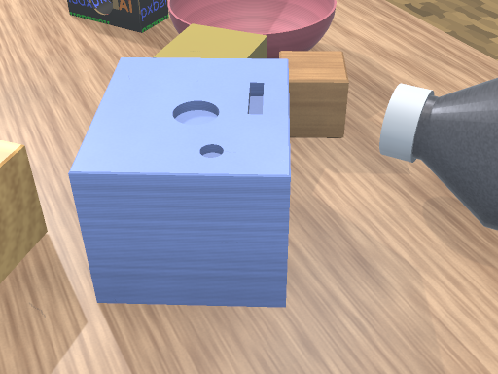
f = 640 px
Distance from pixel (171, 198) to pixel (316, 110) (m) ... 0.124
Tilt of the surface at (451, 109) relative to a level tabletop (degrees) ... 42
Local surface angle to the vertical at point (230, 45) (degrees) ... 90
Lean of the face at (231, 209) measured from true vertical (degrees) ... 0
